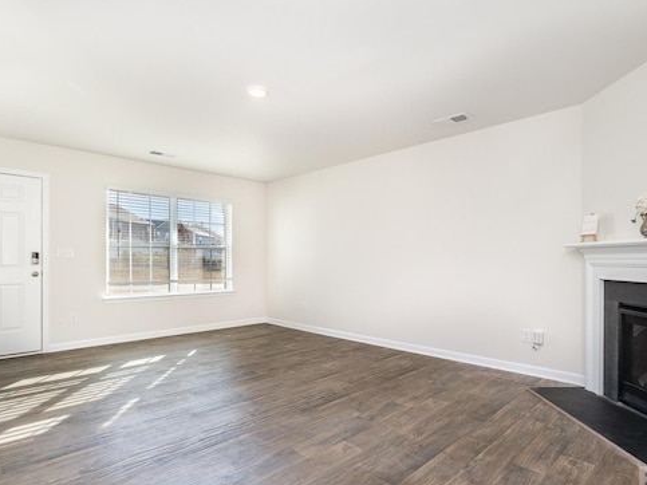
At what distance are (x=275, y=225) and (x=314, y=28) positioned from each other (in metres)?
4.40

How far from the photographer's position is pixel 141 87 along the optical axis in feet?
10.2

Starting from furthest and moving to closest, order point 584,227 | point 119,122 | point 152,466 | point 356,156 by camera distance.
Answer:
point 356,156 → point 119,122 → point 584,227 → point 152,466

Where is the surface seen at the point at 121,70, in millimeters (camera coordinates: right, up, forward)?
(-1452, 1241, 2841)

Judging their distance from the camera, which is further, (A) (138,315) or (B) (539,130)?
(A) (138,315)

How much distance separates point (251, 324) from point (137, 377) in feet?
9.29

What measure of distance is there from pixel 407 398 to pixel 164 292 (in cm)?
408

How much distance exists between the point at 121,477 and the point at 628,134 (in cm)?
403

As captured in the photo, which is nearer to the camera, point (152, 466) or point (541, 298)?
point (152, 466)

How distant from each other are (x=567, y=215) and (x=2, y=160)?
6.02 meters

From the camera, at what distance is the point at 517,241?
3.53m

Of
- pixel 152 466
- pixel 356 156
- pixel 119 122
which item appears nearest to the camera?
pixel 152 466

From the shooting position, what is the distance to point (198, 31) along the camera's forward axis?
2.35 metres

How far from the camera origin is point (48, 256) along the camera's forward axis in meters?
4.70

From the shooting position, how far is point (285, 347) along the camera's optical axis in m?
4.70

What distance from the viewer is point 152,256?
18.1 ft

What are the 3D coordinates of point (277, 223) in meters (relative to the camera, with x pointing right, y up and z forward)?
(-0.76, 0.32, 6.45)

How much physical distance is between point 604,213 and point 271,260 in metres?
4.92

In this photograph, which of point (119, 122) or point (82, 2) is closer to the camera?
point (82, 2)

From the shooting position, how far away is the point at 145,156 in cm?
511

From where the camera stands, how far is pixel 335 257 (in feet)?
17.8

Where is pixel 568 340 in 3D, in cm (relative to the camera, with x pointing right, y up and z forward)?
(223, -89, 314)

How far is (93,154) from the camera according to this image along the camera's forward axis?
504cm
